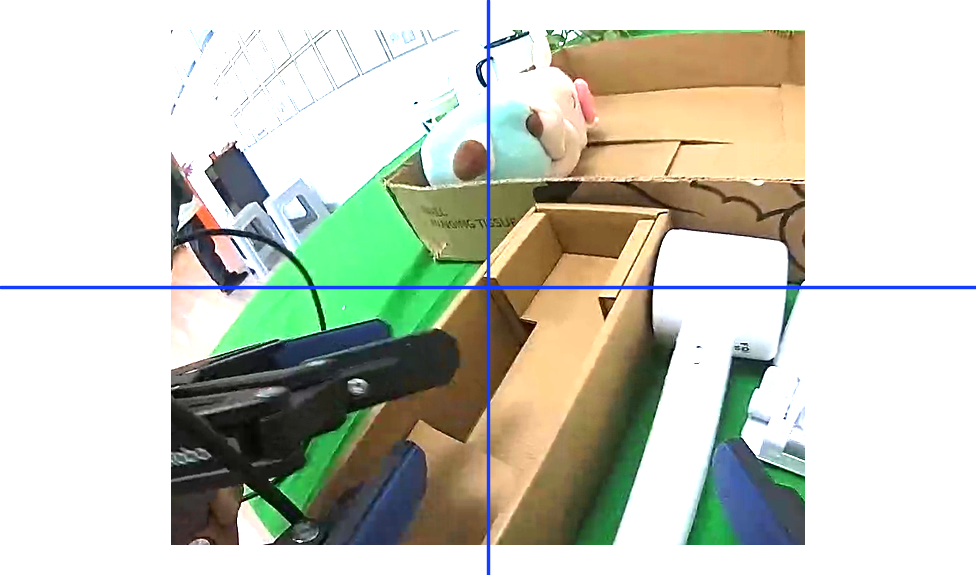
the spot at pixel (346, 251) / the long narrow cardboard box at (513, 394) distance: 0.355 m.
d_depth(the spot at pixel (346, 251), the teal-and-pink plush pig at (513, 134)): 0.182 m.
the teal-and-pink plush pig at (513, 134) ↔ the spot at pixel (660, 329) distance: 0.193 m.
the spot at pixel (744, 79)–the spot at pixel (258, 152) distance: 3.668 m.
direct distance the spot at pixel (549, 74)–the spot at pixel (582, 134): 0.067 m.
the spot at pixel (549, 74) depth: 0.350 m.
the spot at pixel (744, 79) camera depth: 0.404 m.
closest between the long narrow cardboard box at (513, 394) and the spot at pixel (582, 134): The long narrow cardboard box at (513, 394).
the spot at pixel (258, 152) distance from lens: 3.103 m.
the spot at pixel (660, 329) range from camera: 0.188 m.
